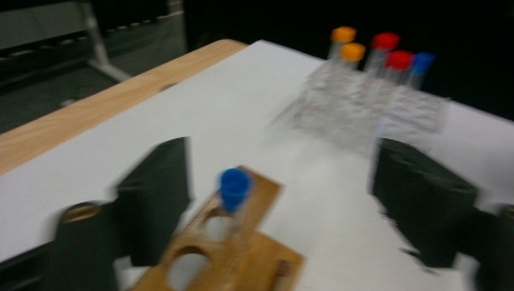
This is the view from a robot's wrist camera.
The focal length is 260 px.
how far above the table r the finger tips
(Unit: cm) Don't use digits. fourteen centimetres
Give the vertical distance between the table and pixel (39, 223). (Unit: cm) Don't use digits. zero centimetres
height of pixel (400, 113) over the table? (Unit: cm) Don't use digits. seven centimetres
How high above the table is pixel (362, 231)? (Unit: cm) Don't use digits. zero centimetres
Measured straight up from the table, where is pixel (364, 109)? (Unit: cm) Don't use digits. six centimetres
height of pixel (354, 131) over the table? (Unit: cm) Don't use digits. three centimetres
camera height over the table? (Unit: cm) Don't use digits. twenty-two centimetres
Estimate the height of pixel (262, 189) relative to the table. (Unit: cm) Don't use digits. eight centimetres
